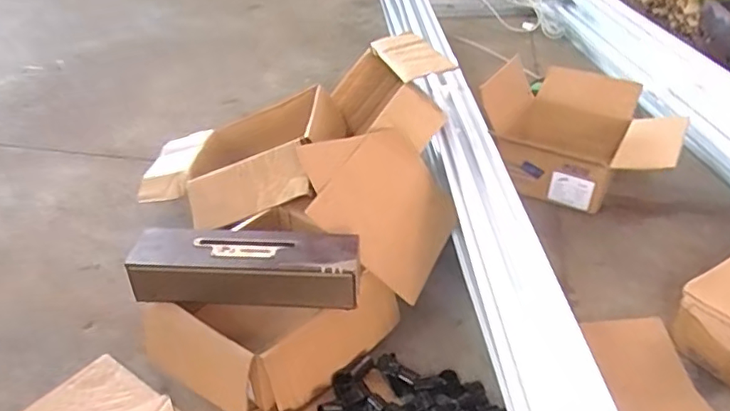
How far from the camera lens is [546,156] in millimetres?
1439

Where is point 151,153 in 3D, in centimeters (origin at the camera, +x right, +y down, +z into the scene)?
(-64.8, -15.7, 173.2)

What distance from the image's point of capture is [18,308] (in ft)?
4.141

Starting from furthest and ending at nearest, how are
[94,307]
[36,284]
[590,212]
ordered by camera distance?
[590,212] → [36,284] → [94,307]

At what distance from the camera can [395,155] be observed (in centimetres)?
123.4

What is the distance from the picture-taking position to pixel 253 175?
49.04 inches

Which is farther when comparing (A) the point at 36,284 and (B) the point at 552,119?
(B) the point at 552,119

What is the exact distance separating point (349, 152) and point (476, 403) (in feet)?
1.805

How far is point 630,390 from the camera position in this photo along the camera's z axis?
3.219 ft

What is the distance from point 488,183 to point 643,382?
481mm

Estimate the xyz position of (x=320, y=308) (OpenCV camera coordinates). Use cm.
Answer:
(-7.6, 17.5, 96.7)

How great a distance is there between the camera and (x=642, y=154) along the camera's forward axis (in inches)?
54.61

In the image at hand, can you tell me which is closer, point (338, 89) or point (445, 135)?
point (445, 135)

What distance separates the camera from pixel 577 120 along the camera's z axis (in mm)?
1641

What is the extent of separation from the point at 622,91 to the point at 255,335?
1.285 metres

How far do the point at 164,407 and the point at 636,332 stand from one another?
2.796ft

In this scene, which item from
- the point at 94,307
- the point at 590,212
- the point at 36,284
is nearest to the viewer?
the point at 94,307

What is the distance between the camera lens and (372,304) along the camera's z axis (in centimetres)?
100.2

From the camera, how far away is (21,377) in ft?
3.582

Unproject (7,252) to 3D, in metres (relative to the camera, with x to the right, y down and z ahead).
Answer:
(-0.896, 0.117, 1.427)

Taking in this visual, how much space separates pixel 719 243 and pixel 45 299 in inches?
61.38

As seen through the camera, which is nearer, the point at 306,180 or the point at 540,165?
the point at 306,180

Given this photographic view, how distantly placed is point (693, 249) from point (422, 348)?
73.4 centimetres
